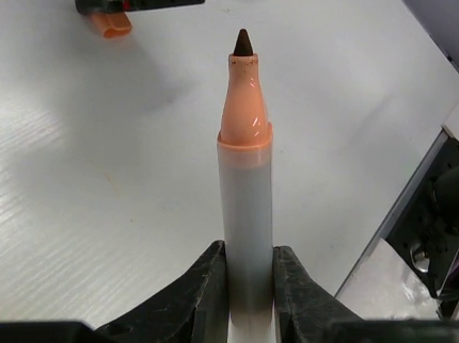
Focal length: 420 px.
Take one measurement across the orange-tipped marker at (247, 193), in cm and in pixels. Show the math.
Actual size ≈ 1.4 cm
Endpoints: (221, 193), (271, 193)
Apparent size = 271 - 221 = 50 px
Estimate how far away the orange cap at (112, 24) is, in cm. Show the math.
Actual size ≈ 2.5 cm
Endpoints: (95, 25), (132, 24)
Apparent size = sqrt((132 - 95)^2 + (25 - 24)^2) = 37 px
Depth = focal length * actual size / apparent size = 420 * 2.5 / 37 = 28.4 cm
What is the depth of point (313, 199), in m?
0.35
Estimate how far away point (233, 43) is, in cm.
36.8
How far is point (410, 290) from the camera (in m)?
0.38
